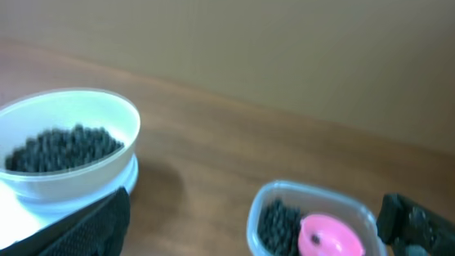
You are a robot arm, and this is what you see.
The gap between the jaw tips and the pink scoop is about 12 inches.
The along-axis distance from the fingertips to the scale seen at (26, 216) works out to 6 inches.
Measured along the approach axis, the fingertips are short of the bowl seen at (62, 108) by 11 inches.
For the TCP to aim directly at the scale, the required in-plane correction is 11 inches to the left and 7 inches down.
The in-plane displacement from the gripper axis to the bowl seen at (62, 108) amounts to 11 inches to the left and 3 inches down.
